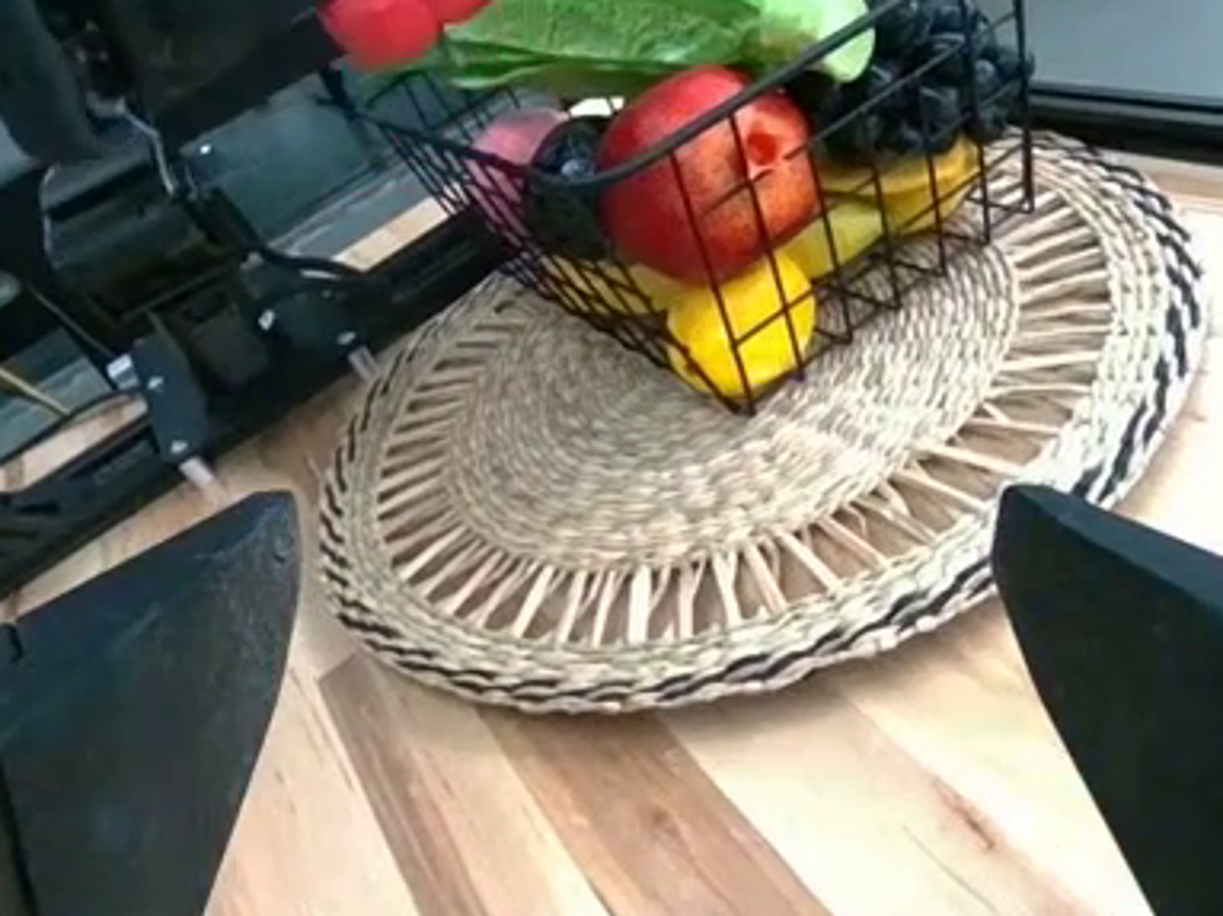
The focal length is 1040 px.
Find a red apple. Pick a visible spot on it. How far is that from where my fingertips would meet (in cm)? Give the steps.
Where the fingertips would meet: at (666, 527), depth ≈ 10.9 cm
Red apple: at (707, 167), depth ≈ 35.4 cm
Ahead = object depth − fingertip depth = 35.4 − 10.9 = 24.5 cm
Right of the fingertips ≈ 3.8 cm
Down from the fingertips ≈ -8.1 cm
Total distance = √(ahead² + right² + down²) = √(24.5² + 3.8² + (-8.1)²) = 26.1 cm
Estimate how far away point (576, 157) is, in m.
0.408
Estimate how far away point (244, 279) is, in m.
0.588
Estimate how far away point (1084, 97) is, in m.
0.472
